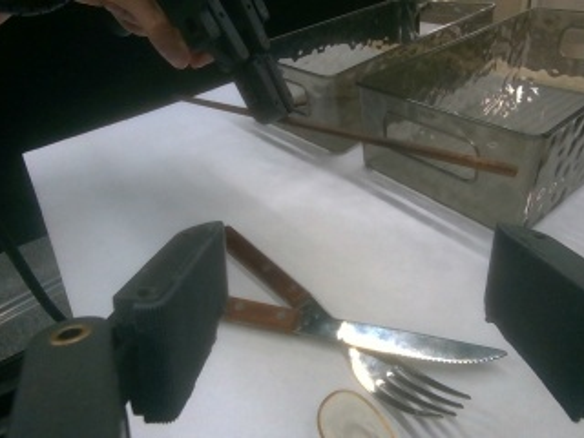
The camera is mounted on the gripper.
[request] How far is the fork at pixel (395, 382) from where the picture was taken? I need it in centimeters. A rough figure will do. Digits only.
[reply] 20
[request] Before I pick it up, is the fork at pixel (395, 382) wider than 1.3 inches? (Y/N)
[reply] N
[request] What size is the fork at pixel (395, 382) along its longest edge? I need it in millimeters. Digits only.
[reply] 54
